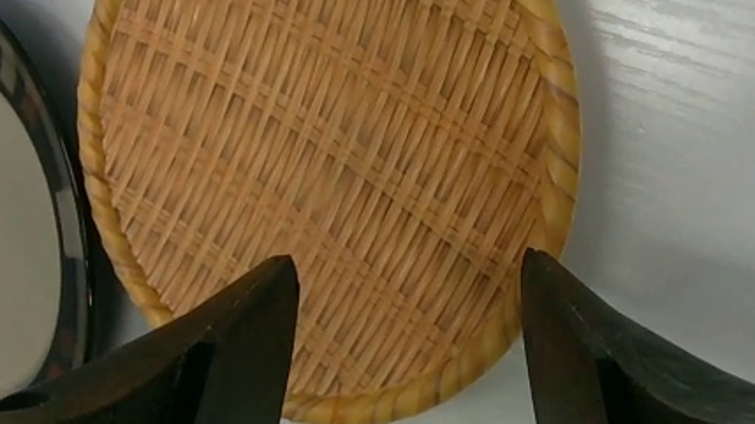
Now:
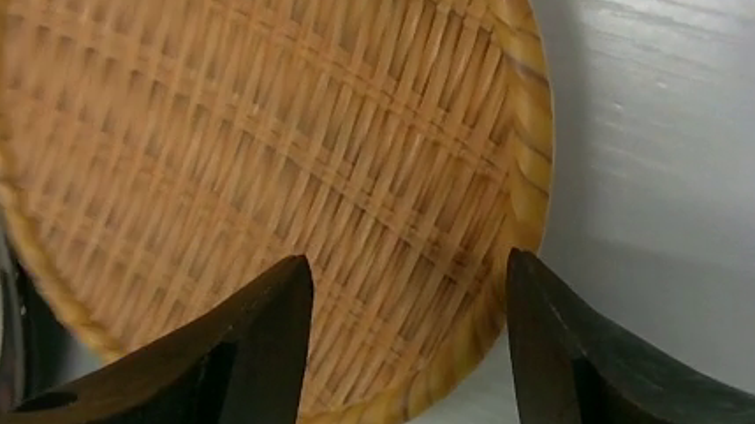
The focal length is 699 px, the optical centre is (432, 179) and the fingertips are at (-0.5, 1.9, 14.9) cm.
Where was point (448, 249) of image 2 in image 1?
[484, 248]
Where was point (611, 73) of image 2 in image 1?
[634, 100]
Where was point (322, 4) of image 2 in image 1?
[386, 32]
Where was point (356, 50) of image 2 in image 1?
[413, 72]
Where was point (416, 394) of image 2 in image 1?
[447, 380]
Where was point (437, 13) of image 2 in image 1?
[485, 42]
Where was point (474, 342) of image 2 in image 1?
[503, 333]
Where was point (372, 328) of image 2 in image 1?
[411, 318]
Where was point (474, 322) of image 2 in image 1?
[503, 315]
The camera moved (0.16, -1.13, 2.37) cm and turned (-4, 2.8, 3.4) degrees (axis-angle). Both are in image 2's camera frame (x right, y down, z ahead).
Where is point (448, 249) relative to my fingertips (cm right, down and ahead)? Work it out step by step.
In image 1: (484, 248)
Lens distortion: small
Corrected for the turn = (484, 248) rotated by (4, -2.8, -3.4) degrees = (452, 197)
Shift in y = 197 - 249 = -52 px
Pixels from centre = 197 - 179 = 18 px
Depth = (focal length × move down - pixels from centre × move ahead) / shift = (699 × (-1.13) - 18 × 2.37) / (-52) = (-789.87 - 42.66) / (-52) = -832.53 / (-52) = 16.0 cm
Right of the camera = (x - centre x) × depth / focal length = (448 - 432) × 16.0 / 699 = 0.4 cm
Down from the camera = (y - centre y) × depth / focal length = (249 - 179) × 16.0 / 699 = 1.6 cm
Offset = (right, down, depth) - fingertips = (0.4, 1.6, 16.0) - (-0.5, 1.9, 14.9) = (0.9, -0.3, 1.1) cm
Is that point where the fingertips would close? maybe
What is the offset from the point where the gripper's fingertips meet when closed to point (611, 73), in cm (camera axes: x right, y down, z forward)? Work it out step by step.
In image 1: (634, 100)
Lens distortion: small
Corrected for the turn = (634, 100) rotated by (4, -2.8, -3.4) degrees = (593, 41)
Shift in y = 41 - 73 = -32 px
Pixels from centre = 41 - 179 = -138 px
Depth = (focal length × move down - pixels from centre × move ahead) / shift = (699 × (-1.13) - (-138) × 2.37) / (-32) = (-789.87 - (-327.06)) / (-32) = -462.81 / (-32) = 14.5 cm
Right of the camera = (x - centre x) × depth / focal length = (611 - 432) × 14.5 / 699 = 3.7 cm
Down from the camera = (y - centre y) × depth / focal length = (73 - 179) × 14.5 / 699 = -2.2 cm
Offset = (right, down, depth) - fingertips = (3.7, -2.2, 14.5) - (-0.5, 1.9, 14.9) = (4.2, -4.1, -0.4) cm
Is that point where the fingertips would close? no
